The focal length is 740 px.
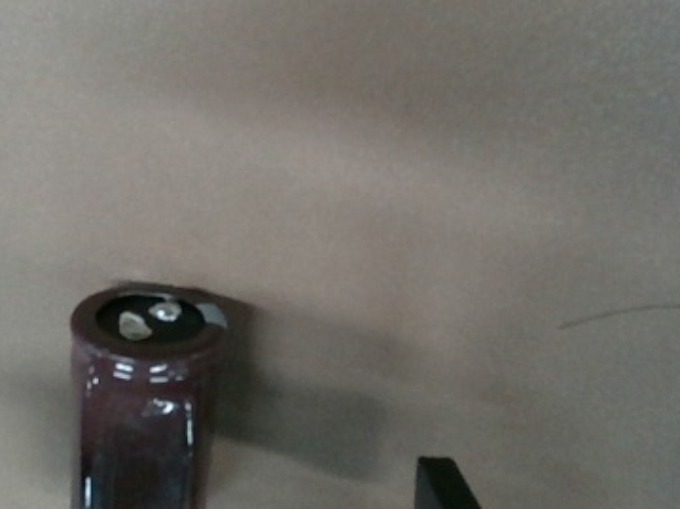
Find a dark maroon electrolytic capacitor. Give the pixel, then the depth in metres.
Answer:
[141, 460], 0.136 metres

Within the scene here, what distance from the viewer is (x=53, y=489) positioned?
0.174 m

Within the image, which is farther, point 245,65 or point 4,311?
point 4,311

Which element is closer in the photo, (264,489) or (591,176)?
(591,176)

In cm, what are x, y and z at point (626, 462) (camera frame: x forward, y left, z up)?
(16.4, -5.9, -4.3)

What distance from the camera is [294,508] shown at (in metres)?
0.173

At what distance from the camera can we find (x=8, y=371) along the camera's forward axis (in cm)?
16.3

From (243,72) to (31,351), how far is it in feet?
0.263

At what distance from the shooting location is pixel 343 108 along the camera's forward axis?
0.138 meters

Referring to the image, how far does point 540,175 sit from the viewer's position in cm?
14.1

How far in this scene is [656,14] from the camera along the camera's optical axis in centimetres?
13.0

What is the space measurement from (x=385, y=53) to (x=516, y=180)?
3.4 centimetres

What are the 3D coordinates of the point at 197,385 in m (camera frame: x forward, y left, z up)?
(0.134, 0.026, -0.024)

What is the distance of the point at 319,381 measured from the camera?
6.29 inches

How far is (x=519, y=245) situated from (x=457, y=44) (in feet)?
0.133

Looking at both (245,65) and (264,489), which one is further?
(264,489)

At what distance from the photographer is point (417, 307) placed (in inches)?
6.00
